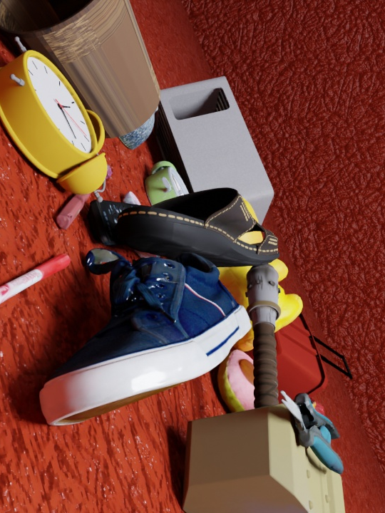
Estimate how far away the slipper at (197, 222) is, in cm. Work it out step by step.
Opposite edges: (115, 235), (276, 236)
Real size across the line of sight ≈ 17.4 cm
Size in pixels = sqrt((276 - 115)^2 + (236 - 235)^2) = 161 px
Focal length ≈ 650 px
Depth = focal length * real size / size in pixels = 650 * 17.4 / 161 = 70.2 cm
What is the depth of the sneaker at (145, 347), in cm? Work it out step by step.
Opposite edges: (47, 422), (214, 265)
Real size across the line of sight ≈ 18.0 cm
Size in pixels = sqrt((214 - 47)^2 + (422 - 265)^2) = 229 px
Depth = focal length * real size / size in pixels = 650 * 18.0 / 229 = 51.1 cm
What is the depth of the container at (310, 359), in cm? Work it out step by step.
Opposite edges: (302, 314), (302, 392)
Real size across the line of sight ≈ 11.7 cm
Size in pixels = 392 - 314 = 78 px
Depth = focal length * real size / size in pixels = 650 * 11.7 / 78 = 97.5 cm
